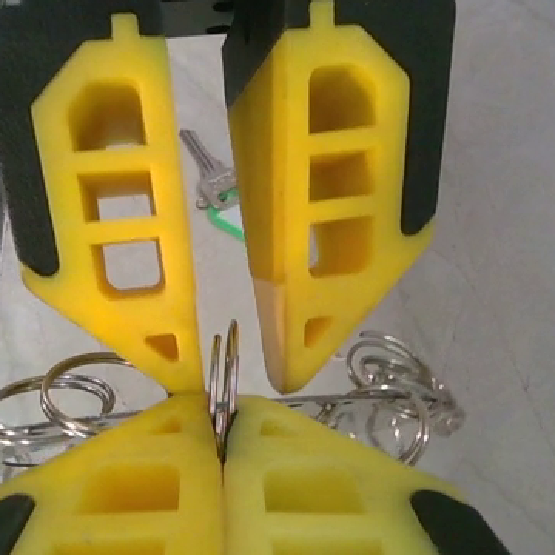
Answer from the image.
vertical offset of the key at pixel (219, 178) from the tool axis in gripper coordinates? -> 0.059 m down
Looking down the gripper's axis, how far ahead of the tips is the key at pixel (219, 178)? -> About 0.228 m
